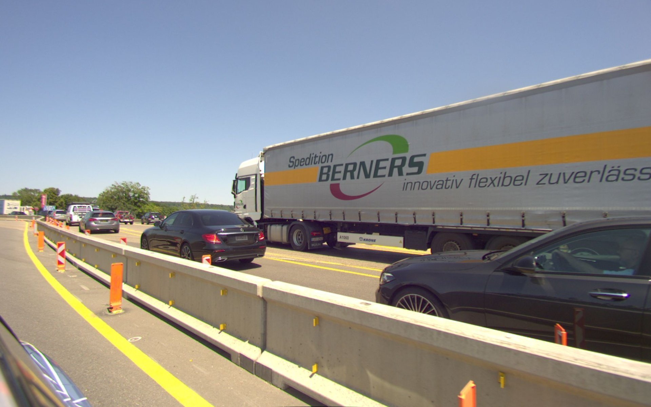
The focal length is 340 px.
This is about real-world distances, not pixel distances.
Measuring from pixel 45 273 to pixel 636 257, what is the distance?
10.6 meters

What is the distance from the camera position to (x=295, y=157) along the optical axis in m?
12.4

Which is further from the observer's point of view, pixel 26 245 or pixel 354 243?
pixel 26 245

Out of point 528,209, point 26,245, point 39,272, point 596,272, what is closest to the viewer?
point 596,272

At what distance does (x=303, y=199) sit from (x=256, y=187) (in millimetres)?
3359

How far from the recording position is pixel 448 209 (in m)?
8.20

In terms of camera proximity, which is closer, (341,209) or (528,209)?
(528,209)

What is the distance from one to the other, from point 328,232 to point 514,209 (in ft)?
19.4

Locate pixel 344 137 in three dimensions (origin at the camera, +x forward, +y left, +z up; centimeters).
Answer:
(1071, -78, 200)

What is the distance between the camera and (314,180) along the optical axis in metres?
11.6

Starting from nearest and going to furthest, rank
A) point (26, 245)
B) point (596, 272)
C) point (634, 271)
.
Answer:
point (634, 271), point (596, 272), point (26, 245)

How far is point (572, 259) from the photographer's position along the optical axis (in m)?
3.07

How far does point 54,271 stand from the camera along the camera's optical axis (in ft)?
26.9

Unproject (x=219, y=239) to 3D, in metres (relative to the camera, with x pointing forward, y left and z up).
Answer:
(7.64, 2.28, -0.82)

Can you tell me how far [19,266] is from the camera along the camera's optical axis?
29.4 feet

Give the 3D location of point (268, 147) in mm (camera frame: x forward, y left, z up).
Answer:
(13390, 2049, 2107)

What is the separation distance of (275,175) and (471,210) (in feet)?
25.1

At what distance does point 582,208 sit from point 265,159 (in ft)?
35.6

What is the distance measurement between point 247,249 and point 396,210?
4092 millimetres

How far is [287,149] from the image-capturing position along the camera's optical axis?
12762 millimetres

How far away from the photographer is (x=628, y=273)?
268 centimetres

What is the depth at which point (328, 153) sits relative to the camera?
36.7 ft

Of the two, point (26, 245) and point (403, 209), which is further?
point (26, 245)
